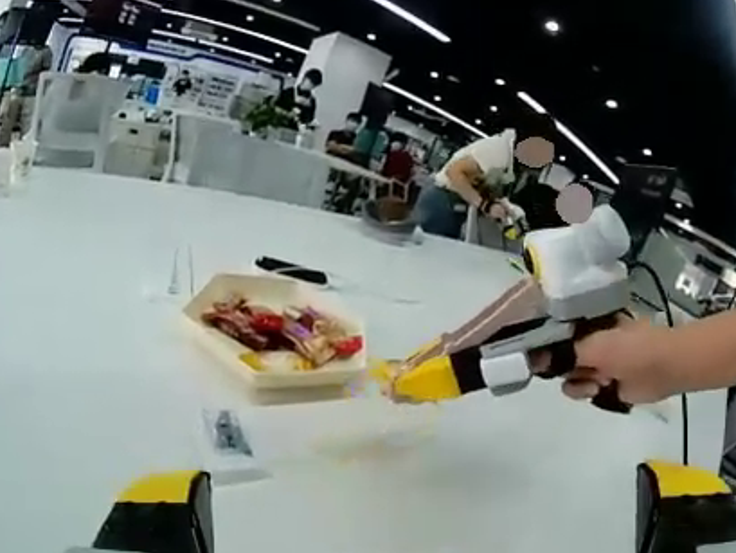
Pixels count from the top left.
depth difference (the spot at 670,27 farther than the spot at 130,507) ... 184.6 cm
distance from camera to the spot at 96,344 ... 29.7 cm
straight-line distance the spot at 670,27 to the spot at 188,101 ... 643.7 cm
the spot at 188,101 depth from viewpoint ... 529.2 cm
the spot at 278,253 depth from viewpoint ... 69.0 cm
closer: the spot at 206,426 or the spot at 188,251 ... the spot at 206,426
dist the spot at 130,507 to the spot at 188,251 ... 55.5 cm
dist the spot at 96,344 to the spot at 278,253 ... 41.9 cm
